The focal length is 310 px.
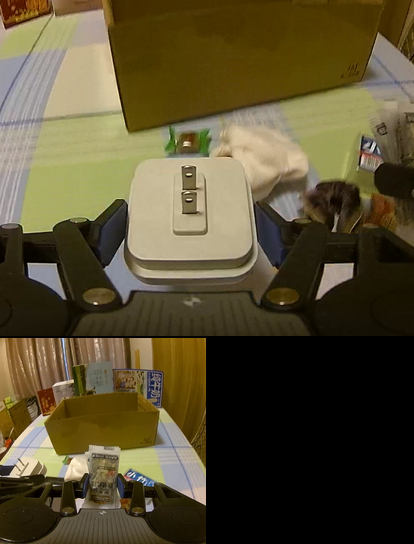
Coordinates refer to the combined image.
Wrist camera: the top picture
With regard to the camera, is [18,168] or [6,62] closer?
[18,168]

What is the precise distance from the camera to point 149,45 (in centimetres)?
26.1

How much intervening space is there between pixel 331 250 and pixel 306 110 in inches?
12.20

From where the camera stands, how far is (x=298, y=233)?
0.339 feet

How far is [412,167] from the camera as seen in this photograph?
5.47 inches

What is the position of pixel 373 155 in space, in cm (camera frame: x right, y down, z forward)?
(16.6, -0.8, 28.2)

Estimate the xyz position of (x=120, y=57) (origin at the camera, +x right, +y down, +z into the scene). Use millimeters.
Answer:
(-78, -98, 261)

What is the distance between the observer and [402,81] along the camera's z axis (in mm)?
423

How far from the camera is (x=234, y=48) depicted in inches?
11.58

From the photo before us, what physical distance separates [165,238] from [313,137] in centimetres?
26.2

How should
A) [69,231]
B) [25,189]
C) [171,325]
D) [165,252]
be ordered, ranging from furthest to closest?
[25,189] > [165,252] > [69,231] > [171,325]

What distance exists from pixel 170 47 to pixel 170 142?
3.72 inches

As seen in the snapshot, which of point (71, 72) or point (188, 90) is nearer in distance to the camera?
point (188, 90)

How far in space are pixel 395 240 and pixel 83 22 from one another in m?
0.594

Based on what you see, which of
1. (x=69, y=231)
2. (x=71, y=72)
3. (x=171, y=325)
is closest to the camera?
(x=171, y=325)

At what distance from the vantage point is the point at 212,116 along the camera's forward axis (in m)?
0.360

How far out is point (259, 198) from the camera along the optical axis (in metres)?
0.265

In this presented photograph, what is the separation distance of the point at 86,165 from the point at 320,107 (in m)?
0.287

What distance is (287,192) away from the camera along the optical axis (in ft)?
0.960

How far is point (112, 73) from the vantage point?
1.341 ft

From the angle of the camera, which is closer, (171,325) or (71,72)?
(171,325)

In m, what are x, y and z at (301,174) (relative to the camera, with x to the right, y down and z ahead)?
(0.083, 0.007, 0.269)

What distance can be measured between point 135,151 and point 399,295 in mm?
294
